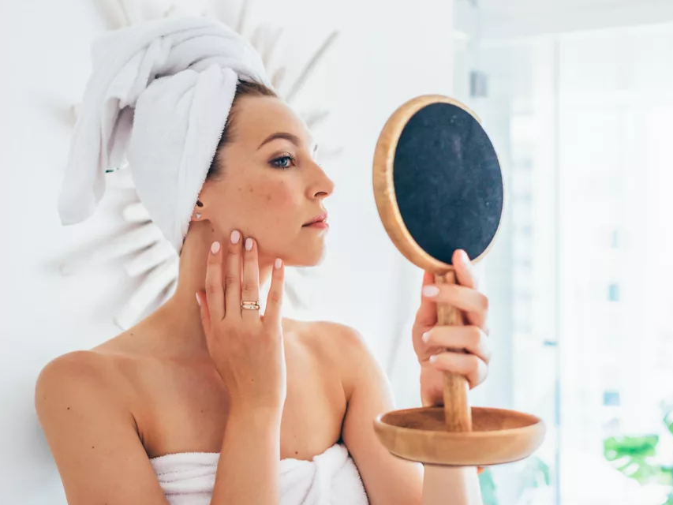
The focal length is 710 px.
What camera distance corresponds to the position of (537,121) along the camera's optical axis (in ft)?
7.29

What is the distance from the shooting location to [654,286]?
201 cm

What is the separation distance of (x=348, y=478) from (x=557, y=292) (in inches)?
53.4

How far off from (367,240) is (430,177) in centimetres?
105

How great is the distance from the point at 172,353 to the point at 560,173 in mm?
1571

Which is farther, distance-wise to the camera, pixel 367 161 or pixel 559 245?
pixel 559 245

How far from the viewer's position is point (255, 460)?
2.77ft

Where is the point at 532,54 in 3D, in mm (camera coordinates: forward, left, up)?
(2237, -610, 617)

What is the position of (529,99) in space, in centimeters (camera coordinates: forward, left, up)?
(223, -60, 48)

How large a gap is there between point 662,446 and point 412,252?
1748 millimetres

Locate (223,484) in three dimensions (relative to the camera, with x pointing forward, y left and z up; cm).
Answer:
(84, 13, -27)

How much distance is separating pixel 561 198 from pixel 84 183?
1625 mm

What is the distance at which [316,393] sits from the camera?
105 cm

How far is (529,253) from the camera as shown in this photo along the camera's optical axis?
7.23ft

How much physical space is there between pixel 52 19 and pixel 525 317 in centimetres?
164

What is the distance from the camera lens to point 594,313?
2.12 meters

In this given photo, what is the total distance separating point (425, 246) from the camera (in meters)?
0.60

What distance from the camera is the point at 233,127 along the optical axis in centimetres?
94

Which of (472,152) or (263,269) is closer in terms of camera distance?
(472,152)

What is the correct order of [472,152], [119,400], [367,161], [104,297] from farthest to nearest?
[367,161]
[104,297]
[119,400]
[472,152]

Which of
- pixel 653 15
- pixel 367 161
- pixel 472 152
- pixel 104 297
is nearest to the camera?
pixel 472 152

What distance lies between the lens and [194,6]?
4.03ft
